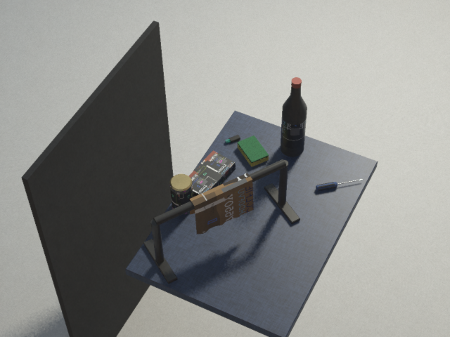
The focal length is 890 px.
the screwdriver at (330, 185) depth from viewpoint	2.72 meters
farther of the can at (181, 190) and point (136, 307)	Point (136, 307)
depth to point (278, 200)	2.68 meters
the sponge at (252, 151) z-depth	2.81 meters
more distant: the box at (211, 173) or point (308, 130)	Point (308, 130)
